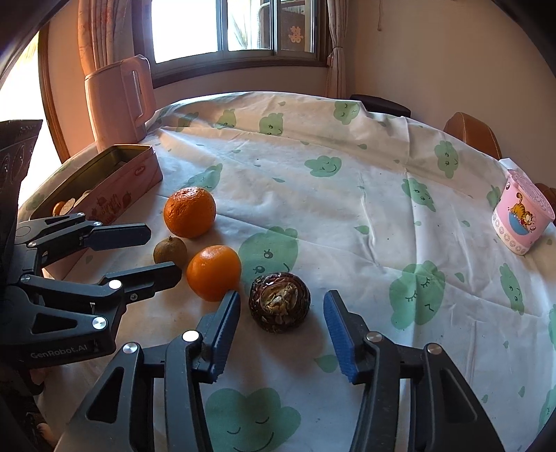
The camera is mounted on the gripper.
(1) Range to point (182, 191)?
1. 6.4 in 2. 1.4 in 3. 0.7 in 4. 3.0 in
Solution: 1
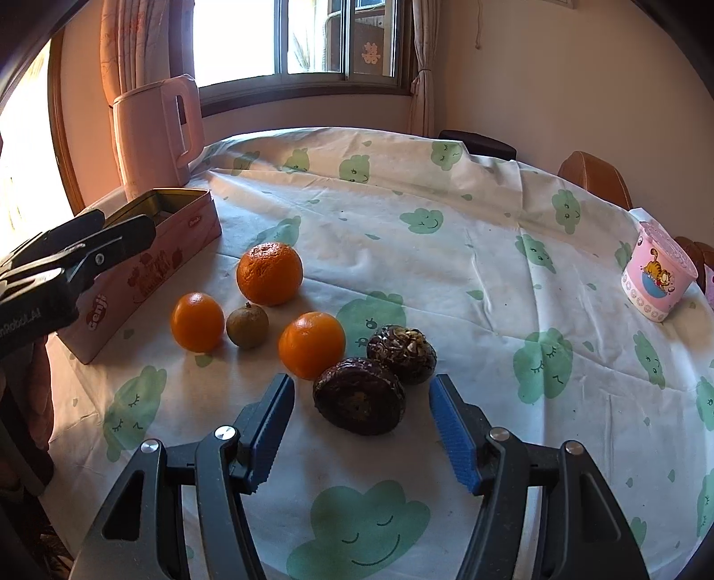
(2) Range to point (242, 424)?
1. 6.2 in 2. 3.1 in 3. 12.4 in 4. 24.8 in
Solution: 2
